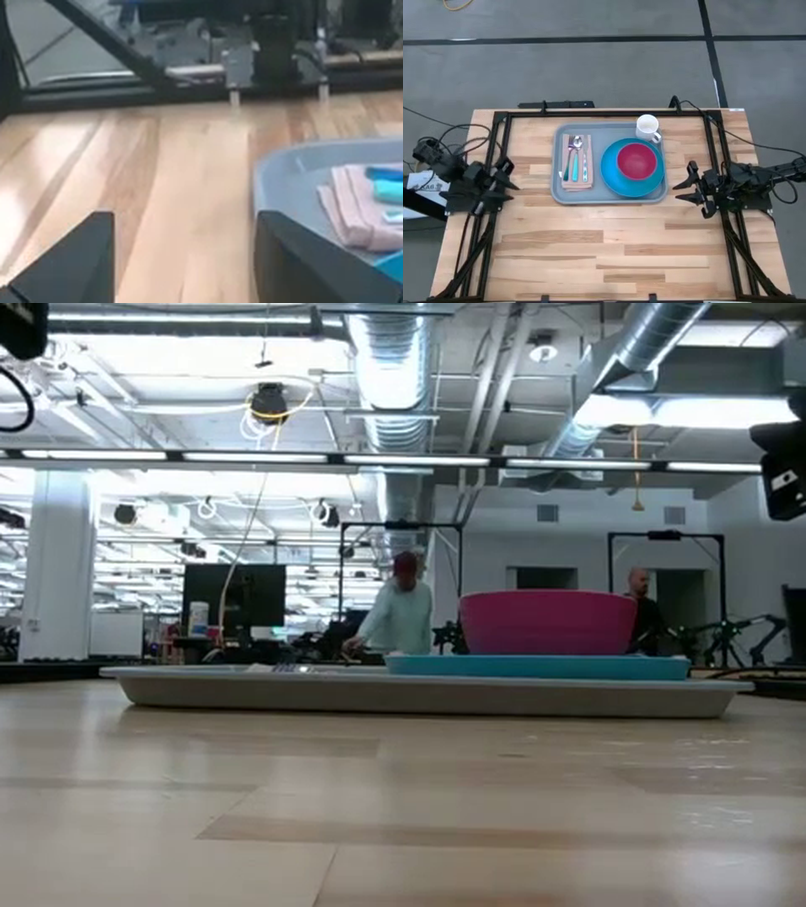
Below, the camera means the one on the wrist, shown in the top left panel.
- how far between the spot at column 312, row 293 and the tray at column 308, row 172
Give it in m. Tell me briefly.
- I'd say 0.457 meters.
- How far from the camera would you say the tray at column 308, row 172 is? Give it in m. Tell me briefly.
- 0.532 meters from the camera.
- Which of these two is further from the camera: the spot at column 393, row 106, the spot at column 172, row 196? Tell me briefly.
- The spot at column 393, row 106 is deeper.
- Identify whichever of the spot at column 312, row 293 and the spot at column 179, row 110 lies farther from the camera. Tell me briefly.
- The farther one is the spot at column 179, row 110.
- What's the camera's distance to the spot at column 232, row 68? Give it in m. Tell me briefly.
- Roughly 0.777 meters.
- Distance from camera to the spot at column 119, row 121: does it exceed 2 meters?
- No.
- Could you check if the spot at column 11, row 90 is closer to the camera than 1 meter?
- Yes.
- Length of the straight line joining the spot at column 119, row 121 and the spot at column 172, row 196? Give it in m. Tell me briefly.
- It comes to 0.227 meters.
